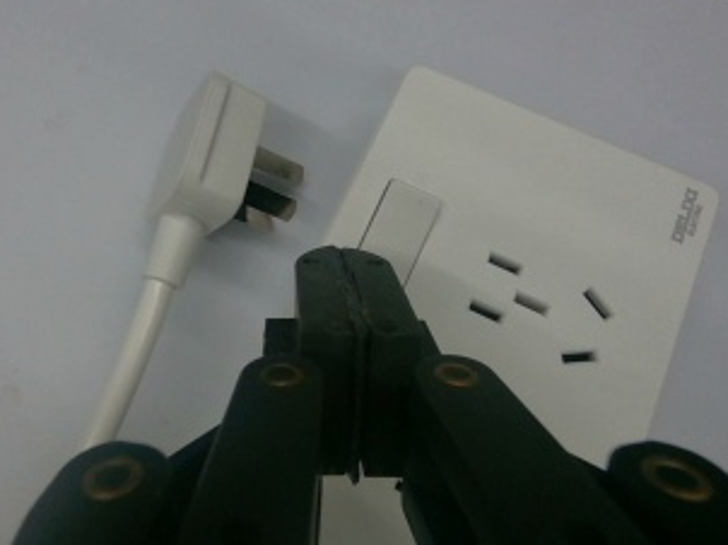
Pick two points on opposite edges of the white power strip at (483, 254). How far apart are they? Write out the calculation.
True size ≈ 8.2 cm
Opposite edges: (348, 198), (675, 334)
Size in pixels = sqrt((675 - 348)^2 + (334 - 198)^2) = 354 px
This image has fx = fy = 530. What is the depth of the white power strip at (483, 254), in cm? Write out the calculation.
Distance = focal length * true size / size in pixels = 530 * 8.2 / 354 = 12.3 cm
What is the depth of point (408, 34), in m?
0.169
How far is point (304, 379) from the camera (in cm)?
7.0
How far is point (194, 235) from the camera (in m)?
0.128
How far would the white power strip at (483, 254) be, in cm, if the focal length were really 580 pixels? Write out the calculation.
Distance = focal length * true size / size in pixels = 580 * 8.2 / 354 = 13.4 cm
